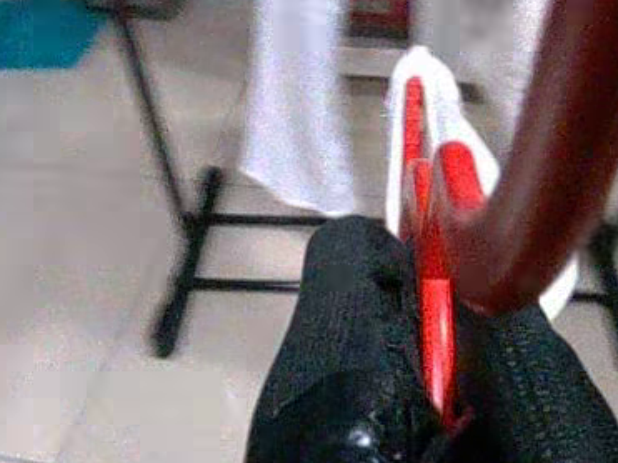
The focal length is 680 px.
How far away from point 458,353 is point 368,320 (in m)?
0.010

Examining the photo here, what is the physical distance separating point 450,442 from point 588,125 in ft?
0.104

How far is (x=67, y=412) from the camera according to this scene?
92.9 cm

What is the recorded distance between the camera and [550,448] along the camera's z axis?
0.058 m

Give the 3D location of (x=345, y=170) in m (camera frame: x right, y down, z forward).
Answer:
(0.042, -0.071, 0.768)

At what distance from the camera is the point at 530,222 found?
5.5 centimetres

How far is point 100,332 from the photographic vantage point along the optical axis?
0.996 meters

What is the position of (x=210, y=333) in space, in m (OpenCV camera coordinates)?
(-0.140, 0.144, 0.975)

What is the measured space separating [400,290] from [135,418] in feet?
2.966

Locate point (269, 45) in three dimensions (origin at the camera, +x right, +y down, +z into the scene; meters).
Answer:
(-0.044, -0.203, 0.718)

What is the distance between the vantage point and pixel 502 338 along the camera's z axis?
66mm

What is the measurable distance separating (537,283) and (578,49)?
0.066 ft

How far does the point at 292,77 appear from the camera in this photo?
717 millimetres

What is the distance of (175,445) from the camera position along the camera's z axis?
884mm

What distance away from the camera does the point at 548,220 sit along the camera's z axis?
5.4 centimetres

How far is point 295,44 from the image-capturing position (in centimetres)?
68.7
